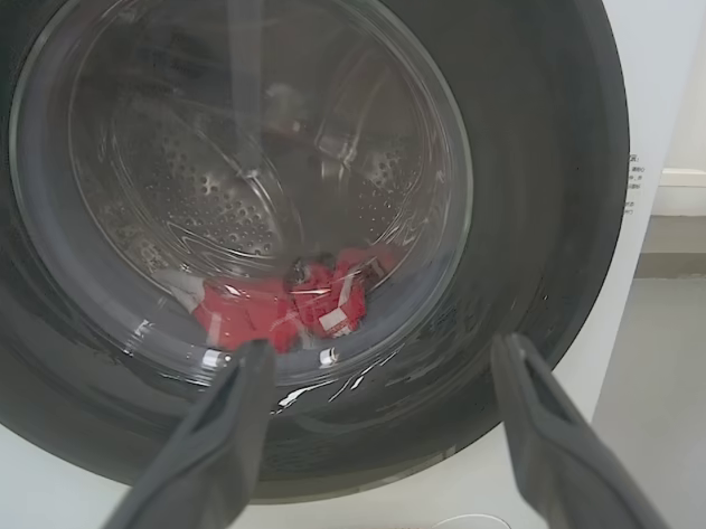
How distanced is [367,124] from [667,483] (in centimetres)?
66.4

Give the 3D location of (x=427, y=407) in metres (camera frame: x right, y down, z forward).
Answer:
(0.057, 0.109, 0.414)

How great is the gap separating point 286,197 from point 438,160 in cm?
13.1

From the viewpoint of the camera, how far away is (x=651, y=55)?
1.108ft

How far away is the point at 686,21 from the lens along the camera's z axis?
0.33 metres

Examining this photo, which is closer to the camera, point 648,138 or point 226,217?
point 648,138

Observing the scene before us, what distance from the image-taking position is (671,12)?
12.85 inches

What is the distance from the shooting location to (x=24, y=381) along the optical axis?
38.5cm

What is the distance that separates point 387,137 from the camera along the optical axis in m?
0.40

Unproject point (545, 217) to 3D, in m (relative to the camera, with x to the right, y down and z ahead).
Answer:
(0.127, -0.031, 0.350)

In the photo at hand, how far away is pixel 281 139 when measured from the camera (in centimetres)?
41.7

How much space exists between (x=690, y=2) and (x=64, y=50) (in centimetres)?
39.1

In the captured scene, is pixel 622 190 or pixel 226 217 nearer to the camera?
pixel 622 190

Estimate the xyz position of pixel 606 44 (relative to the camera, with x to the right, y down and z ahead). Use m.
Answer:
(0.142, -0.124, 0.290)

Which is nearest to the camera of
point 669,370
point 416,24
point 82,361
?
point 416,24

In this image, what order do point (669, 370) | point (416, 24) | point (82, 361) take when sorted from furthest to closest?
point (669, 370) > point (82, 361) > point (416, 24)

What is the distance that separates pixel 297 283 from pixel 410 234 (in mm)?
113

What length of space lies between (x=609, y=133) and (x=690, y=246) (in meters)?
1.13

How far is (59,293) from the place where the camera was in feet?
1.29

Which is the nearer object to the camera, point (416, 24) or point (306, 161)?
point (416, 24)

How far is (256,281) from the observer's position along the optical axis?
483 mm

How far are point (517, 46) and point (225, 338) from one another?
0.31m

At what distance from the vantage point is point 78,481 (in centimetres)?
47.1
